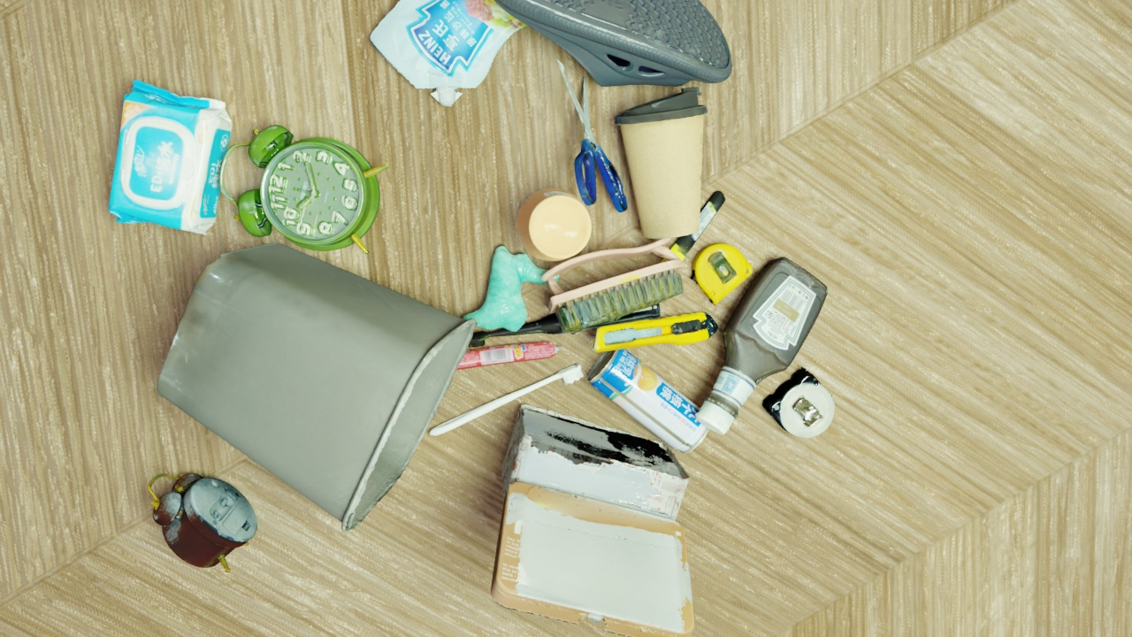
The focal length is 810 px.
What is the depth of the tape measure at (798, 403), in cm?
90.0
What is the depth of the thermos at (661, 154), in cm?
82.8
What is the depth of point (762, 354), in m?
0.84
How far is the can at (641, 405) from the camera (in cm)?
87.6
